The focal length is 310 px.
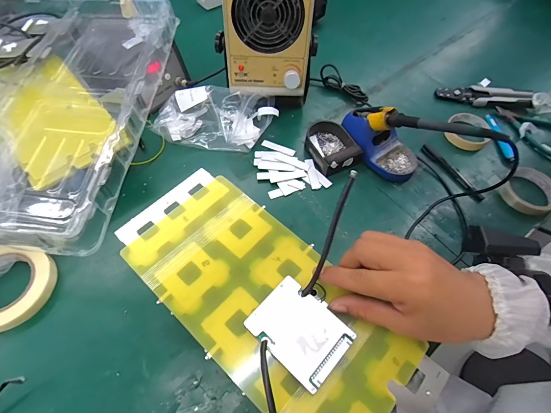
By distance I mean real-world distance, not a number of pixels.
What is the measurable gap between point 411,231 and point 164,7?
0.566 meters

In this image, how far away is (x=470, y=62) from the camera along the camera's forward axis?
761 mm

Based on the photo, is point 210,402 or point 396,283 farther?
point 210,402

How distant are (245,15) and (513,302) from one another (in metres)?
0.508

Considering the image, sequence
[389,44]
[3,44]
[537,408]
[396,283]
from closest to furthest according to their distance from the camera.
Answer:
[396,283] → [537,408] → [3,44] → [389,44]

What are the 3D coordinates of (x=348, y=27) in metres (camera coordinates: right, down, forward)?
(0.185, -0.451, 0.789)

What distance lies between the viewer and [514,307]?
265mm

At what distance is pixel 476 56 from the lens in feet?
2.549

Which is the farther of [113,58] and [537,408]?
[113,58]

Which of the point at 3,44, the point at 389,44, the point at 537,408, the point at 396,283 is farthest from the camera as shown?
the point at 389,44

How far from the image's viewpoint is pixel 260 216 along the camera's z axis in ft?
1.130

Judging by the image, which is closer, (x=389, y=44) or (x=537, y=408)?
(x=537, y=408)

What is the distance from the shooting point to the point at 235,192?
0.359 metres

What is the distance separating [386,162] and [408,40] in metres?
0.405

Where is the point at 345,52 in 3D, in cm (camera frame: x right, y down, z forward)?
(17.4, -38.4, 78.1)

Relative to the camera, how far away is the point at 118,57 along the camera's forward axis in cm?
54.1

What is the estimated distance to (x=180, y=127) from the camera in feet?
1.890

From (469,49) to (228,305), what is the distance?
845 mm

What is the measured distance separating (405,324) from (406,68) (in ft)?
2.032

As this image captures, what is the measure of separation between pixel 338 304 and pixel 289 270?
5.9cm

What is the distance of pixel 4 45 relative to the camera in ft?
1.735

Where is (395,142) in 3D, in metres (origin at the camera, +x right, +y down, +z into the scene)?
(0.215, -0.115, 0.565)

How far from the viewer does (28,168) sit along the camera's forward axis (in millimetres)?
437
